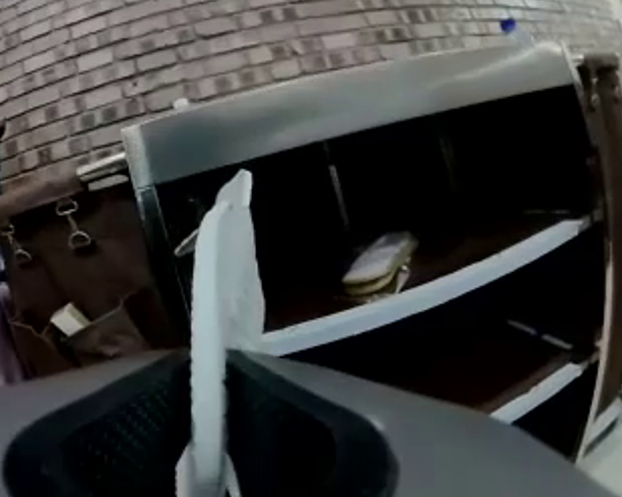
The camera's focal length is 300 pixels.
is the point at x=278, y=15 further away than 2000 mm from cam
no
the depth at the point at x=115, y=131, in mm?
about 656 mm
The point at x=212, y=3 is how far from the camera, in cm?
about 68.2 cm
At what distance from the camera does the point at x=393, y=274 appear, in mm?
about 493 mm
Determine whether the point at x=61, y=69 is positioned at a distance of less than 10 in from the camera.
no
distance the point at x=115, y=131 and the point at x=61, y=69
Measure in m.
about 0.278 m
